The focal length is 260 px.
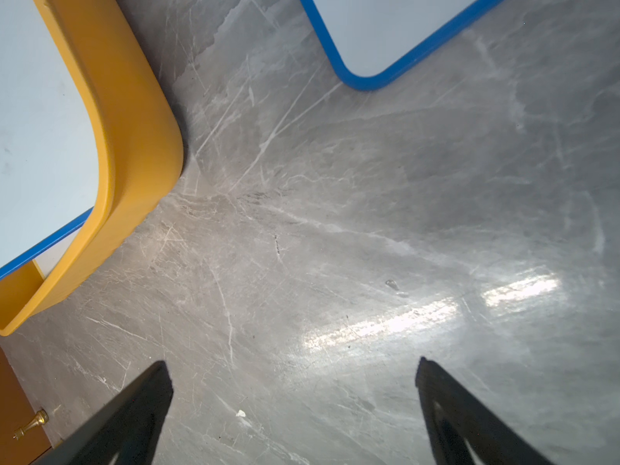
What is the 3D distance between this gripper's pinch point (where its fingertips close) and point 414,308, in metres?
0.095

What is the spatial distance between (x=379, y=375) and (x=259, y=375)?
0.106 meters

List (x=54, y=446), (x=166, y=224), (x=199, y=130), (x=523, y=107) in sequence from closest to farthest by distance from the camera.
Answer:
(x=523, y=107)
(x=199, y=130)
(x=166, y=224)
(x=54, y=446)

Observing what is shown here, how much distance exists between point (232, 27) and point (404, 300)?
19.4cm

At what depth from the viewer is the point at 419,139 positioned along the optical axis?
0.140 metres

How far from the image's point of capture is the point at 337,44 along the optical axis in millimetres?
140

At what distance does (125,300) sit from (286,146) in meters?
0.264

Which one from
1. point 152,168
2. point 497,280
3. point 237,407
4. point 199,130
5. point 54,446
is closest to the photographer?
point 497,280

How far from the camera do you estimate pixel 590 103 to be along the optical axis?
0.114 metres

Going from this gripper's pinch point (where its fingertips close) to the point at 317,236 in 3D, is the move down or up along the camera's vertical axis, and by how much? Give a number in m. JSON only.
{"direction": "up", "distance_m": 0.047}

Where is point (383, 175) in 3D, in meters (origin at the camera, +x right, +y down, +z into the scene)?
(0.042, -0.031, 0.151)

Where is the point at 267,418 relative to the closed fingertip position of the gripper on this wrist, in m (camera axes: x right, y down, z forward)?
(-0.035, 0.109, 0.144)

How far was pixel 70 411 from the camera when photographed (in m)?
0.449

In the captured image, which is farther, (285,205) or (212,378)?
(212,378)

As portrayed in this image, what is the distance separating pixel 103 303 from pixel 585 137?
1.450 ft

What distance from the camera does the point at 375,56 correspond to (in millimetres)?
136

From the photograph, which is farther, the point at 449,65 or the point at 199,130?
the point at 199,130

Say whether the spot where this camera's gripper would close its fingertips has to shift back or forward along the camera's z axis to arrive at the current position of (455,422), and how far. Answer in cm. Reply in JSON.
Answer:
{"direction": "back", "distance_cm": 1.8}

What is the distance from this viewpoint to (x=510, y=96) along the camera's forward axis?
0.403ft

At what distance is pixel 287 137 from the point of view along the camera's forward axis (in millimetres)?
167

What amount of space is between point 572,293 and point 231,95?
0.217m

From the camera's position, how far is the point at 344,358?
0.625 ft

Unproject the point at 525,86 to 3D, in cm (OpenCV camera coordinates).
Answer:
(9.5, -6.1, 12.0)

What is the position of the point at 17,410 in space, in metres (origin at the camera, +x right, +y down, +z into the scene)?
(-0.642, 0.364, 0.540)

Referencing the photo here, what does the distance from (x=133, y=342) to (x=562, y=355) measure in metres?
0.385

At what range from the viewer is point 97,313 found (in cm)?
32.5

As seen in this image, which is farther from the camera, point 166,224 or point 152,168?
point 166,224
